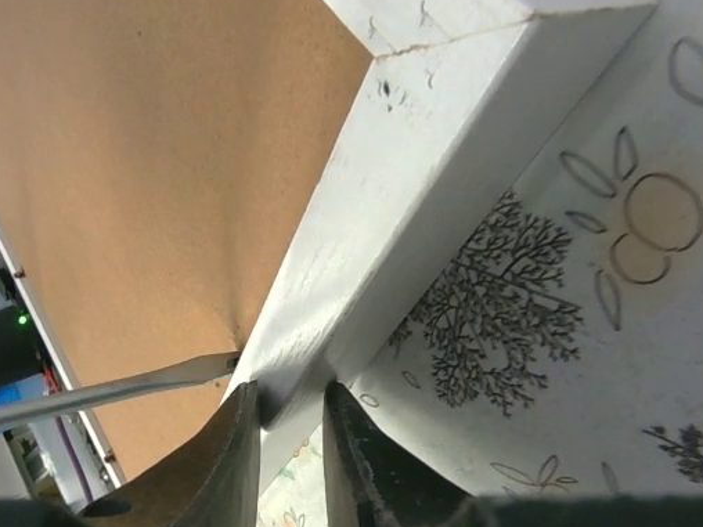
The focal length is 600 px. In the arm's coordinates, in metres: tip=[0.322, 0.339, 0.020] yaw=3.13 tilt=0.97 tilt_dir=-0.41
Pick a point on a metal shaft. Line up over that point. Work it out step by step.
Metal shaft: pixel (211, 367)
Spot straight below the gripper: (293, 392)
Offset right in the image ≈ -0.025 m
Offset up in the image ≈ -0.002 m
Image right, in the arm's axes = (cos(yaw), sin(yaw)) = (cos(3.13), sin(3.13)) = (-1.000, 0.012)
Image up, in the arm's axes = (-sin(yaw), cos(yaw)) = (-0.012, -1.000)
Move = offset right * image right + offset up * image up = -0.025 * (-1.000, 0.012) + (-0.002) * (-0.012, -1.000) = (0.025, 0.002) m
Goal = tip + move = (0.322, 0.339) + (0.025, 0.002) = (0.347, 0.341) m
Length of the move = sqrt(0.025^2 + 0.002^2) = 0.025 m
Already lined up (within 0.02 m)? 0.025 >= 0.02, so no
